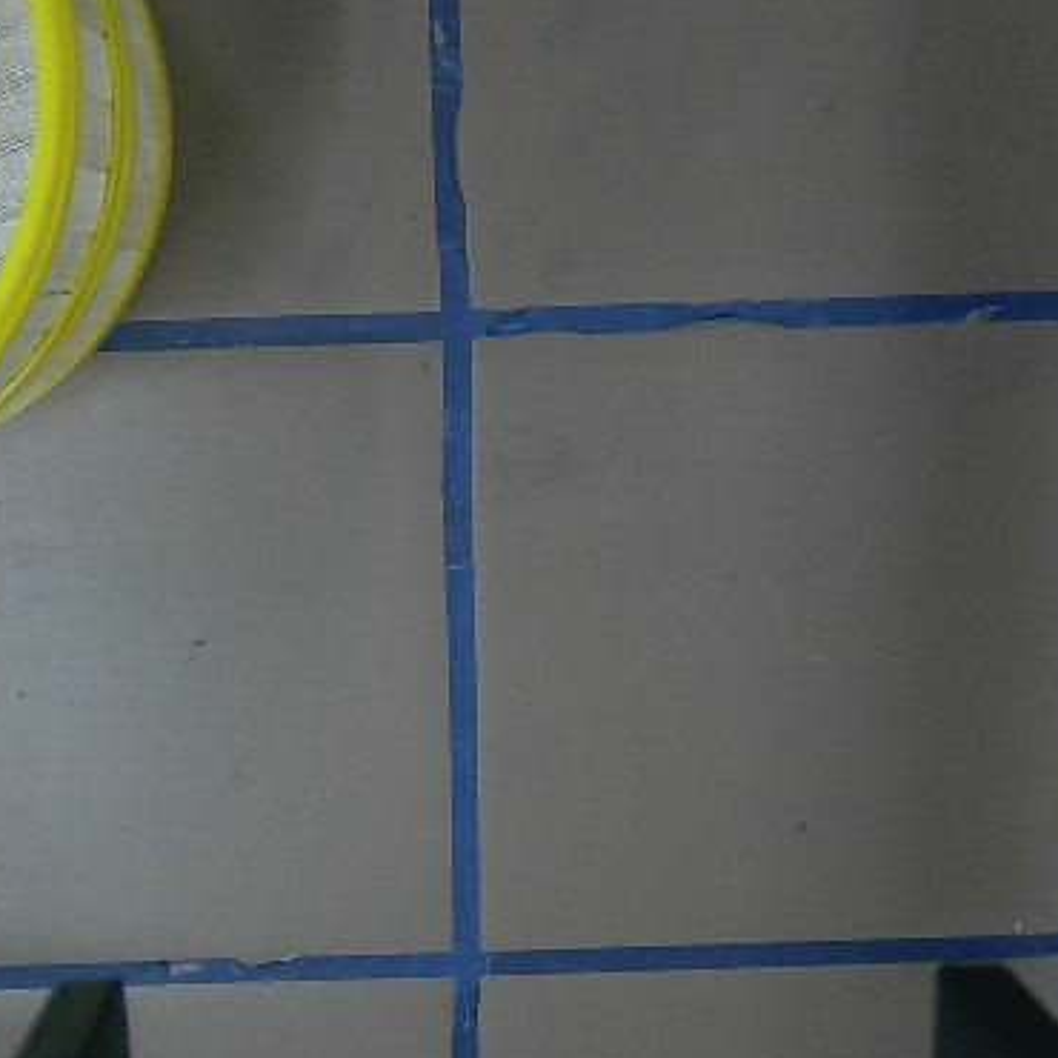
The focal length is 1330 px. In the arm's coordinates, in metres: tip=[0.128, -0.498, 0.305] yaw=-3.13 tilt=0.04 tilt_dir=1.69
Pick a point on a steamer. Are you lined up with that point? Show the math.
Steamer: pixel (61, 241)
Where the gripper would land: (455, 558)
Gap right in the image ≈ -0.102 m
Gap up in the image ≈ 0.105 m
Image right, in the arm's axes = (cos(yaw), sin(yaw)) = (cos(-3.13), sin(-3.13)) = (-1.000, -0.012)
Image up, in the arm's axes = (-sin(yaw), cos(yaw)) = (0.012, -1.000)
Move = gap right * image right + gap up * image up = -0.102 * (-1.000, -0.012) + 0.105 * (0.012, -1.000) = (0.103, -0.104) m
Goal = tip + move = (0.128, -0.498) + (0.103, -0.104) = (0.231, -0.602) m
Distance to move = sqrt(0.103^2 + (-0.104)^2) = 0.146 m
Lined up (within 0.02 m)? 0.146 >= 0.02, so no
